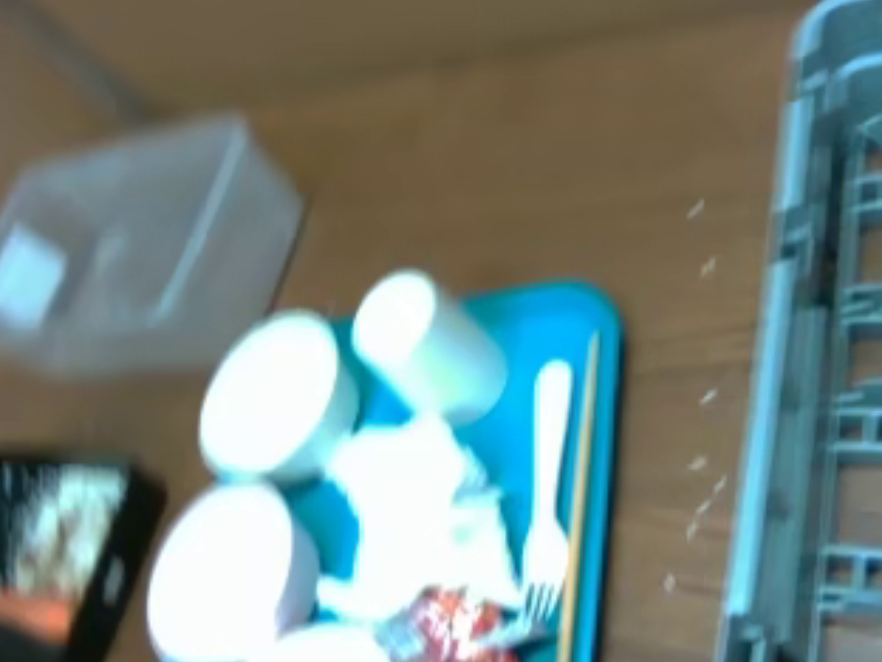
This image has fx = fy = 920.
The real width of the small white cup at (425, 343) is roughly 62 mm.
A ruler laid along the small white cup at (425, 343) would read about 103 mm.
